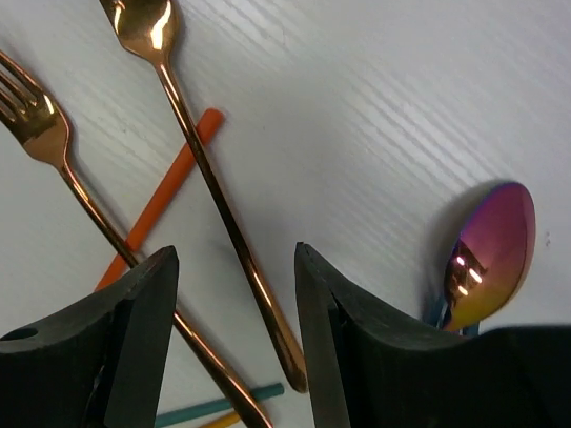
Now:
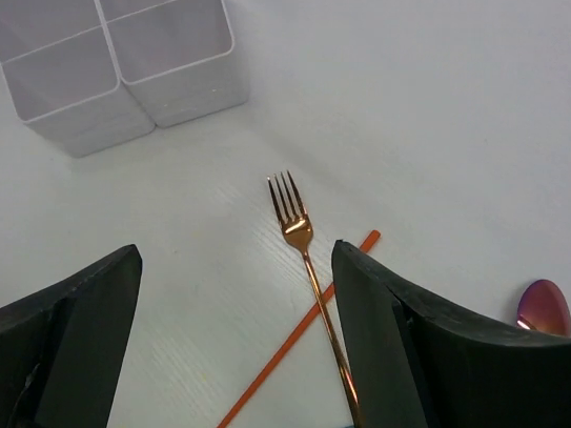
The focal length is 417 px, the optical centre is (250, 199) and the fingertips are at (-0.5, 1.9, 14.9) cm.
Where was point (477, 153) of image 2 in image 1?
out of view
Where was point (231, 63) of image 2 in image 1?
out of view
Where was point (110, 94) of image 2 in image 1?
out of view
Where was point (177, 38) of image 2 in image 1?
out of view
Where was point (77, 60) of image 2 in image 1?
out of view
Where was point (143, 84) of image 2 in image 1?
out of view
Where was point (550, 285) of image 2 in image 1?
[520, 192]
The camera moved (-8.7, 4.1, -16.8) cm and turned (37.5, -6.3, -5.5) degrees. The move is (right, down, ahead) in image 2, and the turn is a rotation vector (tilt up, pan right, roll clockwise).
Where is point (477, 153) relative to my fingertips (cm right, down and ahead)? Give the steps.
In image 1: out of view, so can't triangulate
Depth by eye ≈ 32.3 cm
Right of the camera ≈ 17.9 cm
Down from the camera ≈ -3.7 cm
From the fingertips = (right, down, depth) − fingertips = (17.9, -3.7, 32.3) − (-0.5, 1.9, 14.9) = (18.4, -5.6, 17.4) cm
Between the fingers? no
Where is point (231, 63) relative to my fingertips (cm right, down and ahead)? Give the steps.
In image 1: out of view, so can't triangulate
Depth by eye ≈ 32.9 cm
Right of the camera = (x − centre x) × depth / focal length = (231 − 250) × 32.9 / 417 = -1.5 cm
Down from the camera = (y − centre y) × depth / focal length = (63 − 199) × 32.9 / 417 = -10.7 cm
From the fingertips = (right, down, depth) − fingertips = (-1.5, -10.7, 32.9) − (-0.5, 1.9, 14.9) = (-1.0, -12.6, 18.0) cm
Between the fingers? no
